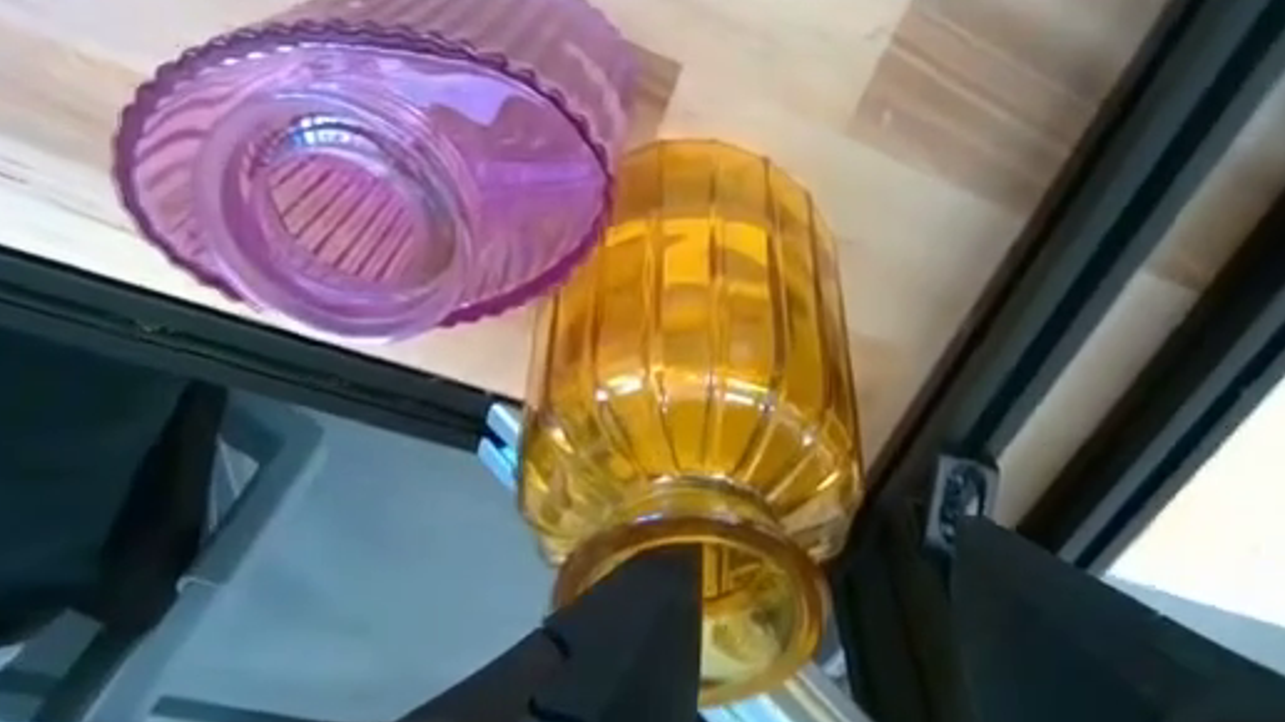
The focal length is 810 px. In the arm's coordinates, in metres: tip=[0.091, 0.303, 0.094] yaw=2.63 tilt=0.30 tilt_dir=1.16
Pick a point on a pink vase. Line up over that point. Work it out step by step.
Pink vase: pixel (367, 180)
Going straight down, the gripper lands at: (821, 495)
Offset right in the picture ≈ -0.061 m
Offset up in the picture ≈ 0.040 m
Picture right, in the arm's axes = (cos(yaw), sin(yaw)) = (cos(2.63), sin(2.63)) = (-0.872, 0.490)
Picture up, in the arm's axes = (-sin(yaw), cos(yaw)) = (-0.490, -0.872)
Move = offset right × picture right + offset up × picture up = -0.061 × (-0.872, 0.490) + 0.040 × (-0.490, -0.872) = (0.034, -0.065) m
New position = tip + move = (0.091, 0.303) + (0.034, -0.065) = (0.125, 0.238) m
Distance to move = √(0.034² + (-0.065)²) = 0.073 m
Already lined up (within 0.02 m)? 0.073 ≥ 0.02, so no
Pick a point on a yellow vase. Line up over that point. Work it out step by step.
Yellow vase: pixel (686, 364)
Going straight down, the gripper lands at: (821, 495)
Offset right in the picture ≈ -0.019 m
Offset up in the picture ≈ 0.017 m
Picture right, in the arm's axes = (cos(yaw), sin(yaw)) = (cos(2.63), sin(2.63)) = (-0.872, 0.490)
Picture up, in the arm's axes = (-sin(yaw), cos(yaw)) = (-0.490, -0.872)
Move = offset right × picture right + offset up × picture up = -0.019 × (-0.872, 0.490) + 0.017 × (-0.490, -0.872) = (0.008, -0.024) m
New position = tip + move = (0.091, 0.303) + (0.008, -0.024) = (0.099, 0.279) m
Distance to move = √(0.008² + (-0.024)²) = 0.025 m
Already lined up (within 0.02 m)? 0.025 ≥ 0.02, so no
